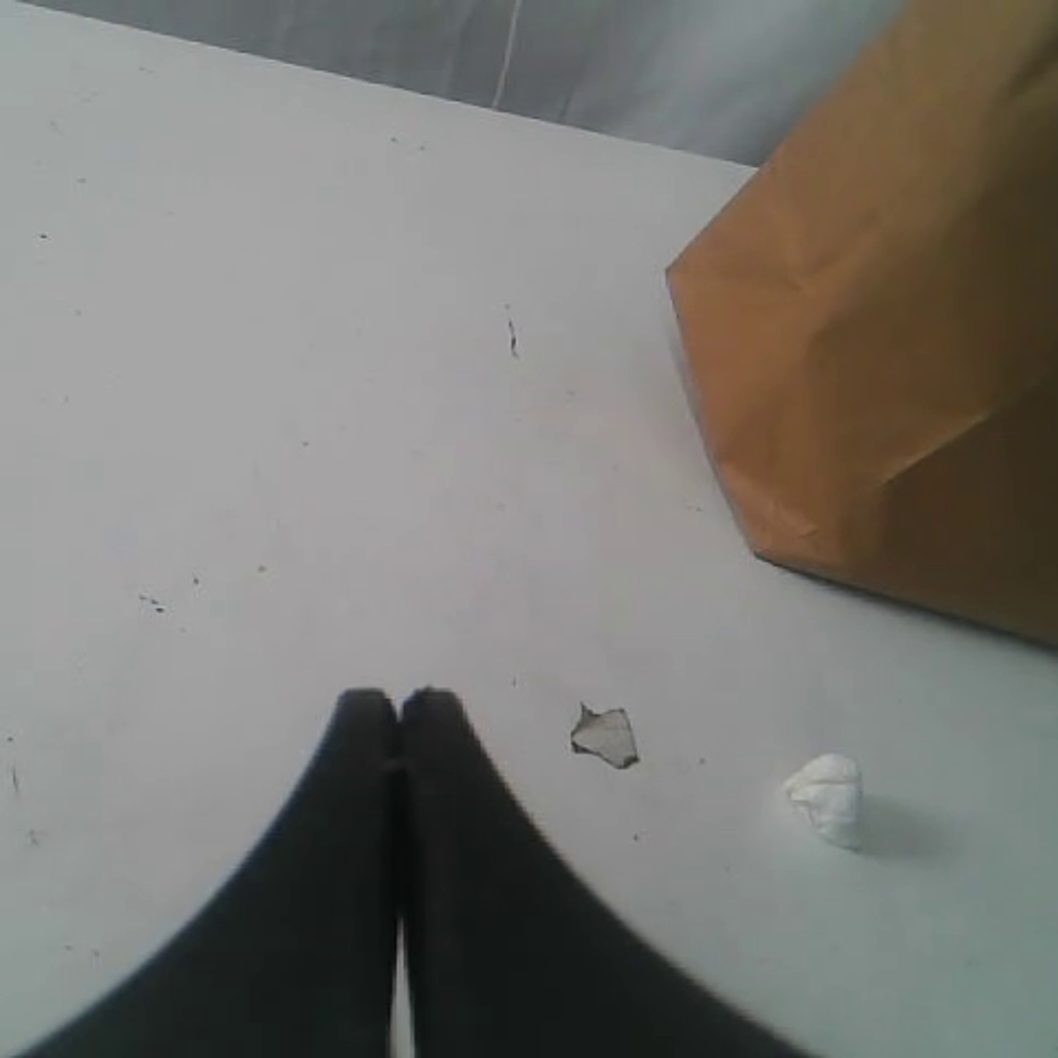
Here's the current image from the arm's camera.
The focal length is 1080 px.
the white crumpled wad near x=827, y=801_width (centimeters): 2
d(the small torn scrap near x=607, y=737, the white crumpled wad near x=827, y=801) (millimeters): 61
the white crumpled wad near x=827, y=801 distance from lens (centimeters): 30
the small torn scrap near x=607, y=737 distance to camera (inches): 13
